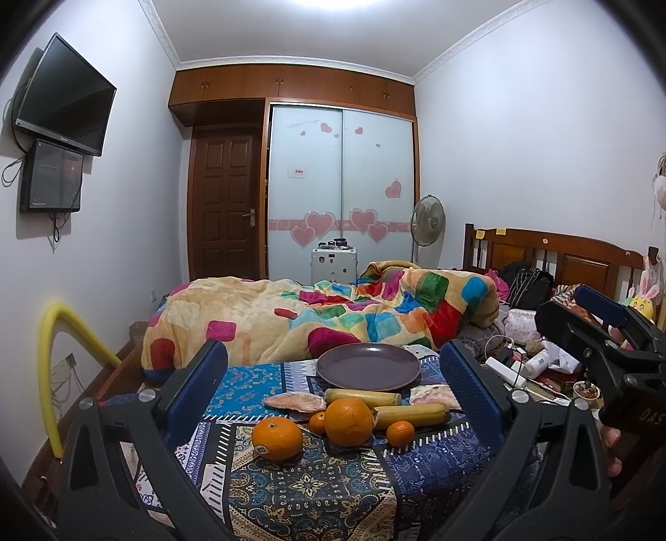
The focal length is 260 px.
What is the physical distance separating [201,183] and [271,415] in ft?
9.435

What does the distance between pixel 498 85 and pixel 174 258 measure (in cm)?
338.8

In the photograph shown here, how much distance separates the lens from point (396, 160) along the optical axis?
7.769 feet

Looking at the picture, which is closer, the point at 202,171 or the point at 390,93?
the point at 390,93

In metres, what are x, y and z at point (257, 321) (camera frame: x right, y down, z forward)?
(-0.238, 0.164, 0.758)

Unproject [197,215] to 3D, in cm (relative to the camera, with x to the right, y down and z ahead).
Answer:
(-154.9, -60.0, 258.8)

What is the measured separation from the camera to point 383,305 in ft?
3.132

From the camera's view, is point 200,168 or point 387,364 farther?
point 200,168

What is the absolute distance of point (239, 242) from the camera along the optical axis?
2.740 metres

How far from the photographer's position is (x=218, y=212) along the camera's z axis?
2.635m

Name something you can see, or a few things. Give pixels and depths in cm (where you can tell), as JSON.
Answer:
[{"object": "dark plate", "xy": [333, 375], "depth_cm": 44.2}, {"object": "larger orange", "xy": [349, 421], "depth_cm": 25.9}, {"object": "medium orange", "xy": [277, 439], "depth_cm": 23.7}, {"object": "patterned cloth", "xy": [316, 491]}]

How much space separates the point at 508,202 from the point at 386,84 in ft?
6.027

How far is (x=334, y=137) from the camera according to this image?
221.0cm

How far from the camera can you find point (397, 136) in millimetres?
2328

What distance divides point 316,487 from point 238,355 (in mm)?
497

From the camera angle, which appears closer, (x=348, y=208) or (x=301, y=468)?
(x=301, y=468)

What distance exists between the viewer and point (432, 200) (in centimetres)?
197.0

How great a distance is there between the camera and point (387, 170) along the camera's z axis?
236.6 cm
